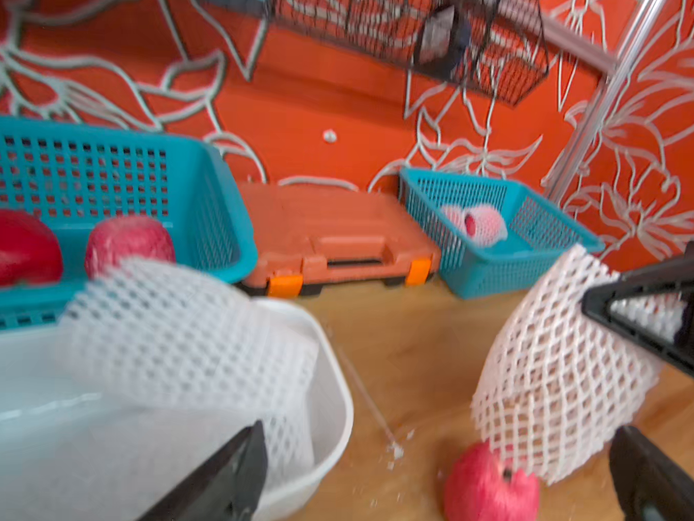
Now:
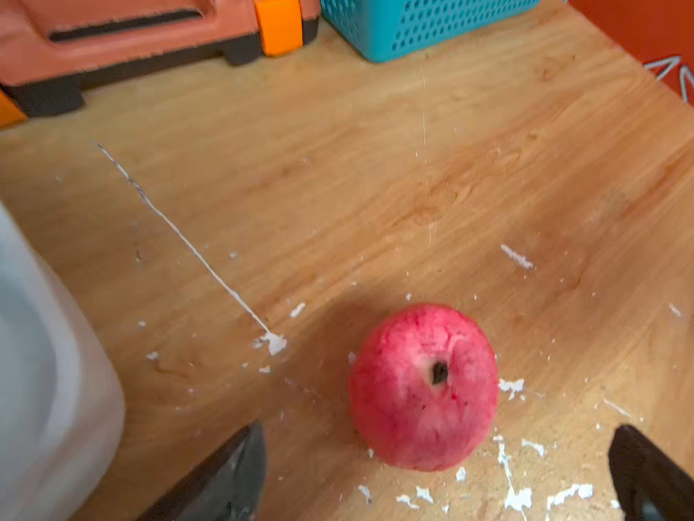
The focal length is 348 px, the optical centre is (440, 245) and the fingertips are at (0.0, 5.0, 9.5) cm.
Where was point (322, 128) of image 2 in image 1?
[429, 330]
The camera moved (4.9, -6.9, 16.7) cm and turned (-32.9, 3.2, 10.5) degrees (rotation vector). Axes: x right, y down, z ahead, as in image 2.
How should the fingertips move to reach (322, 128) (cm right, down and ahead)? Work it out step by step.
Same point in image 1: (429, 330)
Lens distortion: small
With the camera's turn undone = (429, 330) rotated by (32.9, -3.2, -10.5) degrees = (406, 128)
Shift in x = 406 - 322 = 84 px
Pixels from centre = 406 - 440 = -34 px
Depth = (focal length · move right - pixels from centre · move ahead) / shift = (348 · 4.9 - (-34) · 16.7) / 84 = (1705.2 - (-567.8)) / 84 = 2273 / 84 = 27.1 cm
Right of the camera ≈ -9.3 cm
Down from the camera ≈ -8.5 cm
From the fingertips = (right, down, depth) - fingertips = (-9.3, -8.5, 27.1) - (0.0, 5.0, 9.5) = (-9.3, -13.5, 17.6) cm
Between the fingers? no
